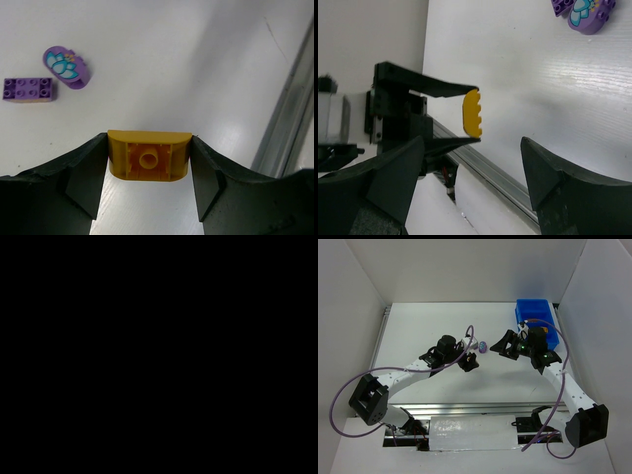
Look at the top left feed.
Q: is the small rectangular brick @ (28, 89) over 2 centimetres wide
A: Yes
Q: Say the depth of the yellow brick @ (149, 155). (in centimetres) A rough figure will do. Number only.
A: 13
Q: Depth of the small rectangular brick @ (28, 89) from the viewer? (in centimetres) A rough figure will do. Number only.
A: 27
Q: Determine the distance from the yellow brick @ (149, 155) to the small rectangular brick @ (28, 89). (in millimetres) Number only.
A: 228
